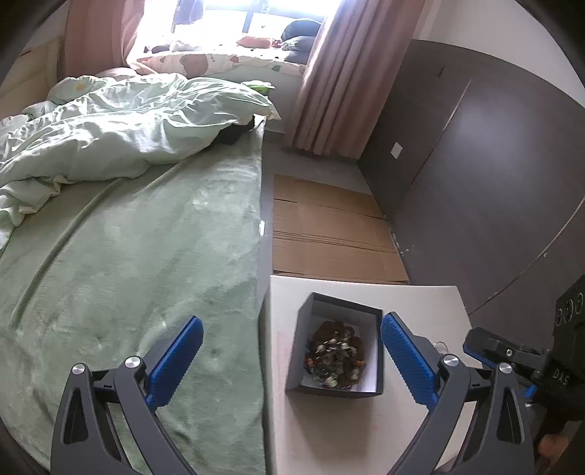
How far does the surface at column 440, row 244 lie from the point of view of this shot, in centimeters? ~86 cm
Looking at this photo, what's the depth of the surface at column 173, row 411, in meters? ~0.18 m
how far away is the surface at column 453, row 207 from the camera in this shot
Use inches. ~31 in
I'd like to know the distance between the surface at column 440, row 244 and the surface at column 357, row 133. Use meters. ~1.02 m
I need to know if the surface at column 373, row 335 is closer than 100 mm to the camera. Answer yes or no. no
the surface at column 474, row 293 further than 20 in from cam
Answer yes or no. yes
